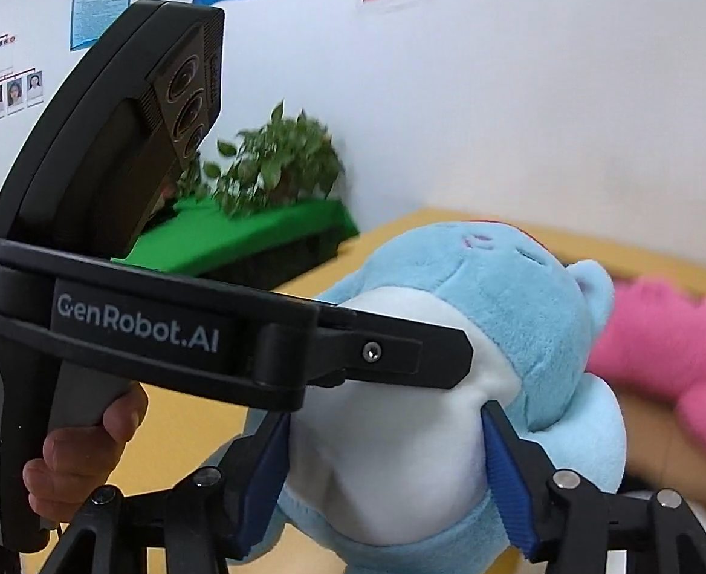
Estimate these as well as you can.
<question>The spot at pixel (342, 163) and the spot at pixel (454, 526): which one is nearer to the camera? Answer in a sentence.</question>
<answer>Depth-wise, of the spot at pixel (342, 163) and the spot at pixel (454, 526), the nearer is the spot at pixel (454, 526).</answer>
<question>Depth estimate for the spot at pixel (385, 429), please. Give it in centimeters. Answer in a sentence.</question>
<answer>Relative to the camera, the spot at pixel (385, 429) sits at a depth of 9.3 cm.</answer>
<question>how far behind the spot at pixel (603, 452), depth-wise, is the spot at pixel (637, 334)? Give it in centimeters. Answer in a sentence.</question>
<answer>The camera's distance to the spot at pixel (637, 334) is greater than its distance to the spot at pixel (603, 452) by 19.8 cm.</answer>
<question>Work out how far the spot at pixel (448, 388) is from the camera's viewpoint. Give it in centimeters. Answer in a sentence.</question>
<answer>The spot at pixel (448, 388) appears at a camera distance of 9.5 cm.</answer>
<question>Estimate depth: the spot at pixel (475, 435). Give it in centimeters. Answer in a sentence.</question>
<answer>Relative to the camera, the spot at pixel (475, 435) sits at a depth of 9.3 cm.</answer>
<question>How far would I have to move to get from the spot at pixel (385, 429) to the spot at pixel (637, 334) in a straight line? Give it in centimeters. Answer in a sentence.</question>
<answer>The estimated distance from the spot at pixel (637, 334) to the spot at pixel (385, 429) is 35.9 cm.</answer>
